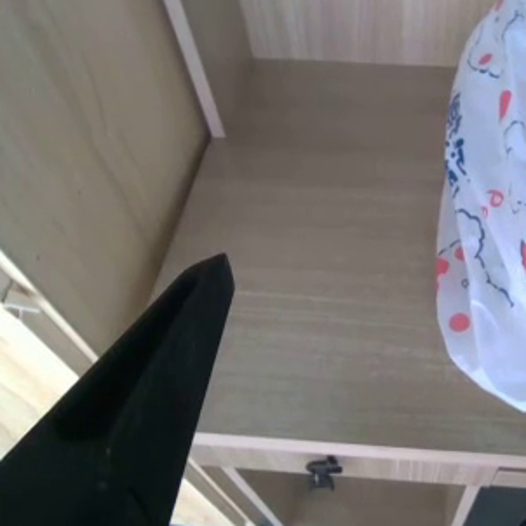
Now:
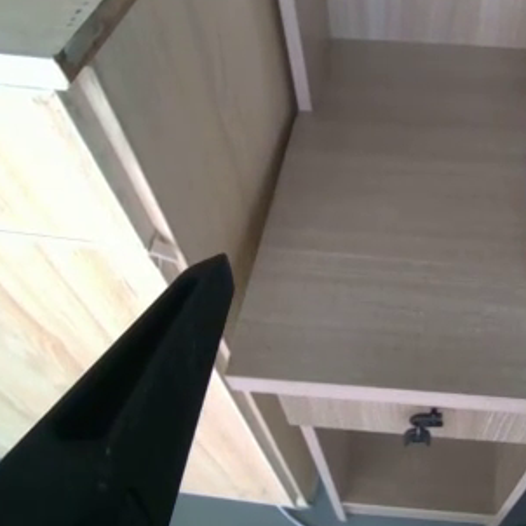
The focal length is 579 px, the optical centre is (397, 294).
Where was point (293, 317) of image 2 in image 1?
hidden
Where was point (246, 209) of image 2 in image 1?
[144, 245]
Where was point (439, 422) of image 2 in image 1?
[337, 468]
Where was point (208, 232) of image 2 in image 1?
[89, 274]
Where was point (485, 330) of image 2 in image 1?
[382, 373]
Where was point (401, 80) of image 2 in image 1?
[322, 103]
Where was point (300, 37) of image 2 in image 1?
[202, 63]
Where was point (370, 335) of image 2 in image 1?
[261, 380]
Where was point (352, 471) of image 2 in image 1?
[296, 497]
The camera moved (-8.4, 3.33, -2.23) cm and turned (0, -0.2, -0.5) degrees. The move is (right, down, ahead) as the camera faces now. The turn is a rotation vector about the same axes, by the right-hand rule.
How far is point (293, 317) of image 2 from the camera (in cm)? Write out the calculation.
Same point in image 1: hidden, so can't triangulate
Depth by eye ~ 48.8 cm
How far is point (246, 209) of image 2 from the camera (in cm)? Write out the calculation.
Same point in image 1: (144, 245)
Lens distortion: small
With the camera's turn undone = (144, 245) rotated by (0, 0.2, 0.5) degrees = (147, 243)
Shift in x = 147 - 246 = -99 px
Pixels from centre = 147 - 397 = -250 px
Depth = (focal length * move right - pixels from centre * move ahead) / shift = (579 * (-8.4) - (-250) * (-2.23)) / (-99) = (-4863.6 - 557.5) / (-99) = -5421.1 / (-99) = 54.8 cm
